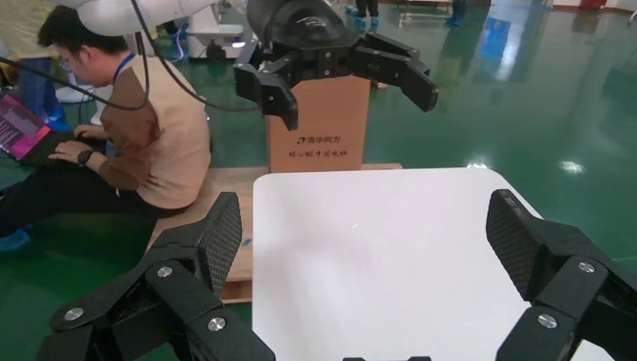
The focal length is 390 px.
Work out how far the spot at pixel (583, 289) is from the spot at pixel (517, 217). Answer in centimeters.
The real-world distance between the spot at pixel (583, 289) and the spot at pixel (517, 217) is approximately 3.7 centimeters.
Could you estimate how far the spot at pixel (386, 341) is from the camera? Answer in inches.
From the viewpoint of this photo, the spot at pixel (386, 341) is 21.1 inches away.
